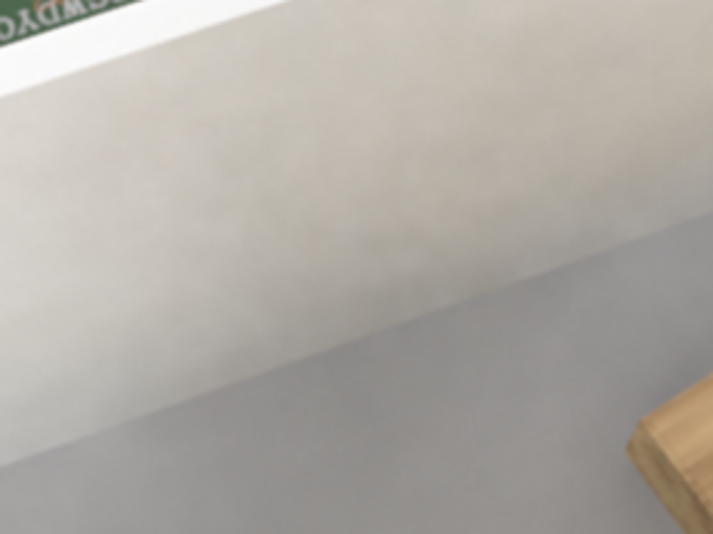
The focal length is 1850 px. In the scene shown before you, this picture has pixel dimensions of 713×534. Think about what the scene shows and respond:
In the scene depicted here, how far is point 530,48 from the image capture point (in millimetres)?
334

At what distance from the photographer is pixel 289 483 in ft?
1.414

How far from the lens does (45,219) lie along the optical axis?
0.322 meters

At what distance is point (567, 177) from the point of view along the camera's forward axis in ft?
1.312
